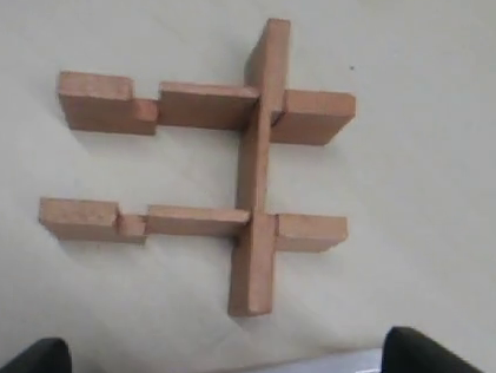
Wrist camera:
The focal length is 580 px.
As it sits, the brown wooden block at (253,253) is 2.5 centimeters tall.
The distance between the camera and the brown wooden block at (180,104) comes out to 15.2 centimeters.
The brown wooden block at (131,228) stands 1.9 centimeters high.
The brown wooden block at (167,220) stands 2.4 centimeters high.
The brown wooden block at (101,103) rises 2.6 centimeters from the tabletop.
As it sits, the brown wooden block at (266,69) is 2.7 centimeters tall.
